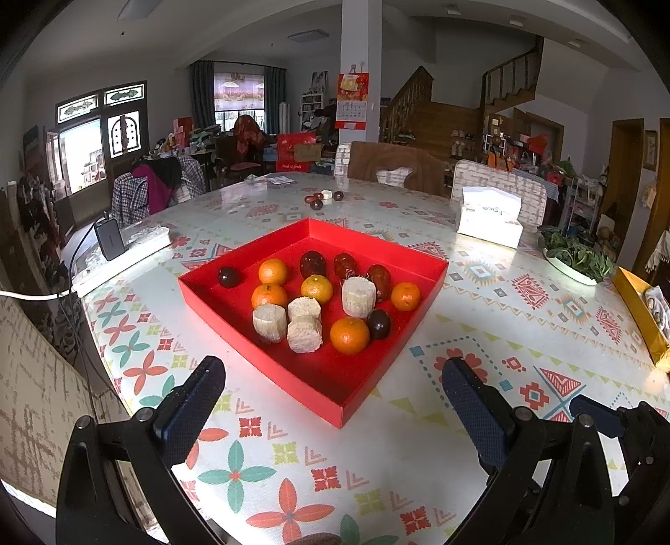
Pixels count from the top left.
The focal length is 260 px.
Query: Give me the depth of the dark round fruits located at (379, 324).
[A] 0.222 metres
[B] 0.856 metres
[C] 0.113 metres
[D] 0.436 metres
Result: [A]
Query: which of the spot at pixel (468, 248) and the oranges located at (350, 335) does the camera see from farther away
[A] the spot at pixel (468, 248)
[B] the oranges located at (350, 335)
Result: [A]
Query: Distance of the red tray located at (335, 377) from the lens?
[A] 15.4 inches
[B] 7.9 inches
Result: [B]
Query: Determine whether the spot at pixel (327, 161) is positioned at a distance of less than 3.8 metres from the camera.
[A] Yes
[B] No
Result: [A]
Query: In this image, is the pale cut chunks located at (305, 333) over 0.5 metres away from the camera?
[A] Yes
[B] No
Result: [B]
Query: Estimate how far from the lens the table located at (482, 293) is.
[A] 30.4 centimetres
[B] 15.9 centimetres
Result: [A]
